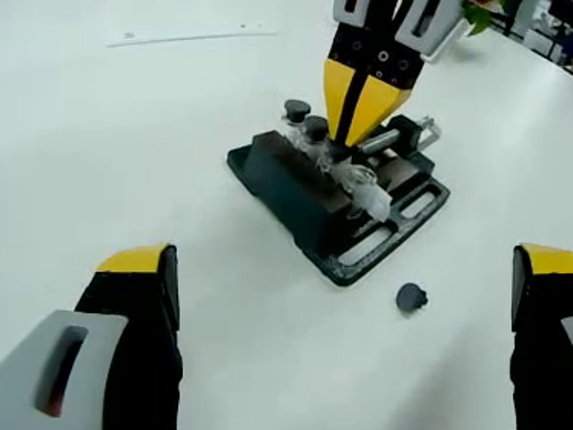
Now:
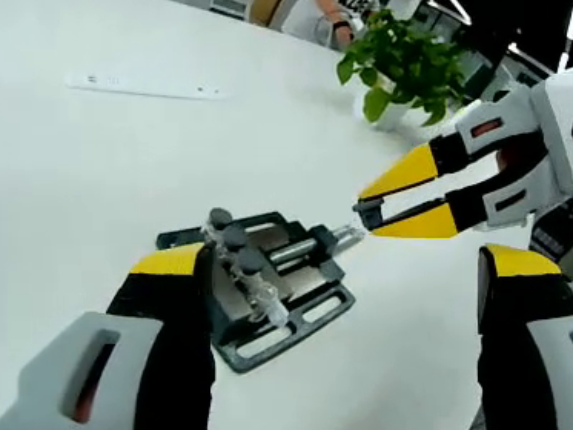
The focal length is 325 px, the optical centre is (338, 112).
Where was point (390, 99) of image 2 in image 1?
hidden
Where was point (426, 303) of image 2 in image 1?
[517, 194]
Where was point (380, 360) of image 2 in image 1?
[488, 254]
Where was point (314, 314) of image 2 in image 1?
[411, 210]
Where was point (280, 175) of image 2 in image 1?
hidden
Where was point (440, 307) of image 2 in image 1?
[531, 199]
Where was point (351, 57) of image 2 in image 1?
out of view
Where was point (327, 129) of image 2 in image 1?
hidden
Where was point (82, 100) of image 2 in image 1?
[122, 54]
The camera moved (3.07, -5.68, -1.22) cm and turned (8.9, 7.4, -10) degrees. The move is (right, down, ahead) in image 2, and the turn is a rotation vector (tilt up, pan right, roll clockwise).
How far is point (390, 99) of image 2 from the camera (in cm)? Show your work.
In image 1: hidden, so can't triangulate
Estimated depth ≈ 75.8 cm
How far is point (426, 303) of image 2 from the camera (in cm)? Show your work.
In image 1: (517, 194)
Lens distortion: too large to triangulate
Estimated depth ≈ 33.1 cm
